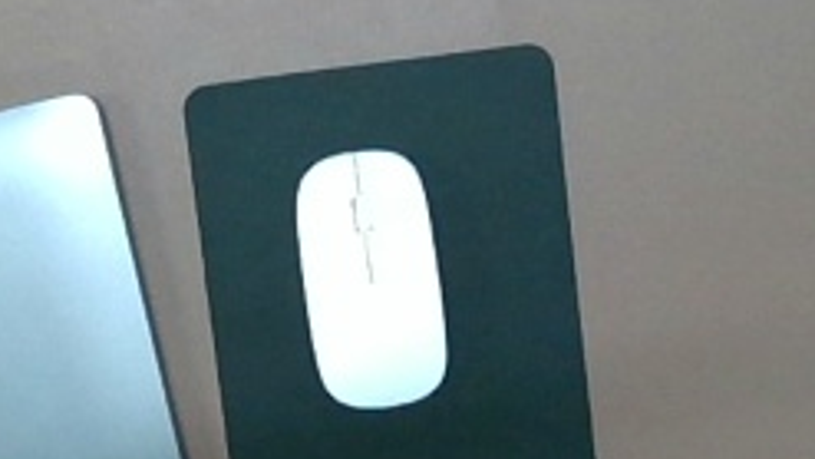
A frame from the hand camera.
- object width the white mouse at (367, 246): 6.0 cm
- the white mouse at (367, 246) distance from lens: 56.8 cm
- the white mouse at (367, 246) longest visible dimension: 11.5 cm
